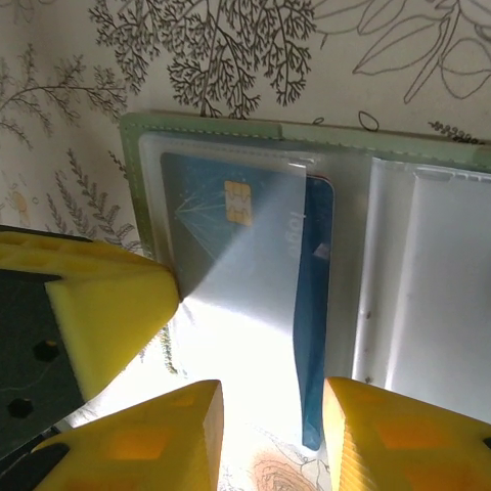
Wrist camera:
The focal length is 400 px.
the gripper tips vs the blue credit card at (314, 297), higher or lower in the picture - Lower.
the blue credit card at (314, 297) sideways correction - 10 mm right.
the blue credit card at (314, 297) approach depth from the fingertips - 15 mm.
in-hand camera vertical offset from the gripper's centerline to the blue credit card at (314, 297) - 18 mm up.
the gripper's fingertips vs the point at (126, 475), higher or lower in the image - Higher.
